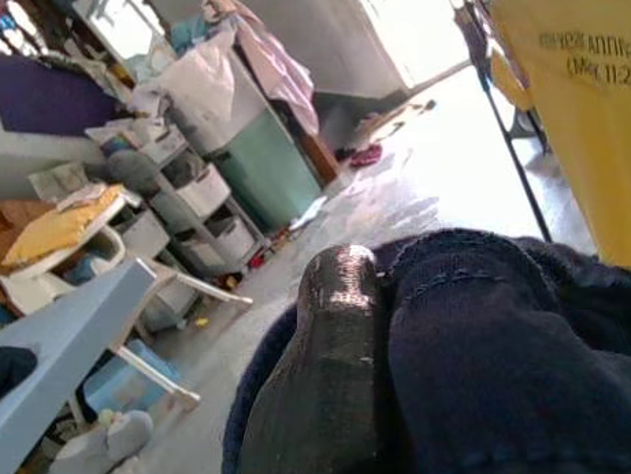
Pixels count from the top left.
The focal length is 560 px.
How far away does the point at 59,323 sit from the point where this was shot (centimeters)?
approximately 79.4 cm
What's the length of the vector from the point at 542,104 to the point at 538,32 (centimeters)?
approximately 12.1 cm
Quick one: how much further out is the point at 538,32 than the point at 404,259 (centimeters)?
approximately 72.2 cm
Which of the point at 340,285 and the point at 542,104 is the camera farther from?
the point at 542,104
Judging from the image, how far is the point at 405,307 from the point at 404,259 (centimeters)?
approximately 1.5 cm
